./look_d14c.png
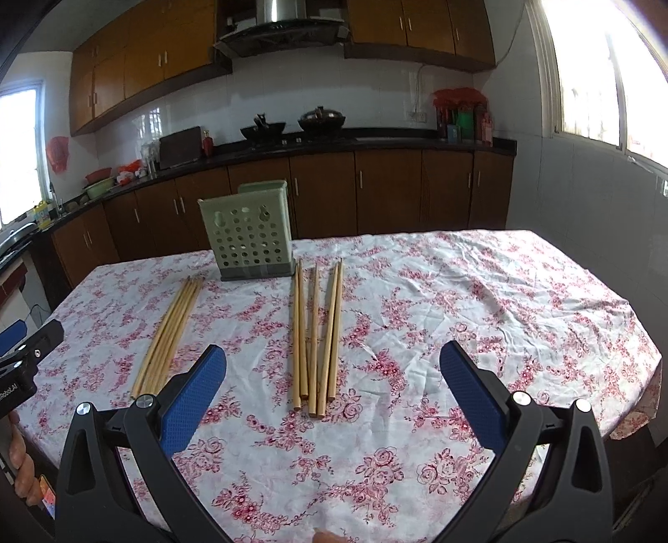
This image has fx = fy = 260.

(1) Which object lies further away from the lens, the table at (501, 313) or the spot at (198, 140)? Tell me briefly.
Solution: The more distant is the spot at (198, 140).
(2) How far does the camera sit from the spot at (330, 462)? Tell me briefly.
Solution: 16.6cm from the camera.
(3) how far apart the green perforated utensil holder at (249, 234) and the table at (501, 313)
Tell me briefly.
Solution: My estimate is 38.2cm.
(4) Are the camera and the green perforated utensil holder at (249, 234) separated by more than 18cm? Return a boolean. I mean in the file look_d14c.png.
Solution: True
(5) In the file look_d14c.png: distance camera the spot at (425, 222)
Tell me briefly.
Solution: Depth: 163.0cm.
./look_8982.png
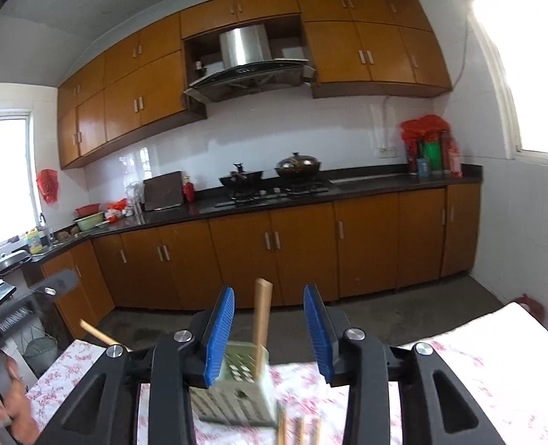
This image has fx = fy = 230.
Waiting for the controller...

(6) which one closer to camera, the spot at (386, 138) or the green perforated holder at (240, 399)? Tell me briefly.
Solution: It's the green perforated holder at (240, 399).
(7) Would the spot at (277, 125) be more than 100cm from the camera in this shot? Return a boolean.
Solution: True
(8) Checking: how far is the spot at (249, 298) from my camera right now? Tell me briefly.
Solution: About 153.5cm from the camera.
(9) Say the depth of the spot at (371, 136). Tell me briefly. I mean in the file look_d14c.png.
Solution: Approximately 183.4cm.
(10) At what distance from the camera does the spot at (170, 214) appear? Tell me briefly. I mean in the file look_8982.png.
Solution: Somewhere near 158.6cm.
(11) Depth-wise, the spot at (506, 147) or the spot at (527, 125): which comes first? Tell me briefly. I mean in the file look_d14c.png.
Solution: The spot at (527, 125) is closer to the camera.
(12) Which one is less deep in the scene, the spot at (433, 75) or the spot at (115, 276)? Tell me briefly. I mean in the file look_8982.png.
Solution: The nearer one is the spot at (433, 75).
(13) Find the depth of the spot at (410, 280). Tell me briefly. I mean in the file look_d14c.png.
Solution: Its depth is about 38.9cm.
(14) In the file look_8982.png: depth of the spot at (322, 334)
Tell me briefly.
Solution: The spot at (322, 334) sits about 8.4cm away.
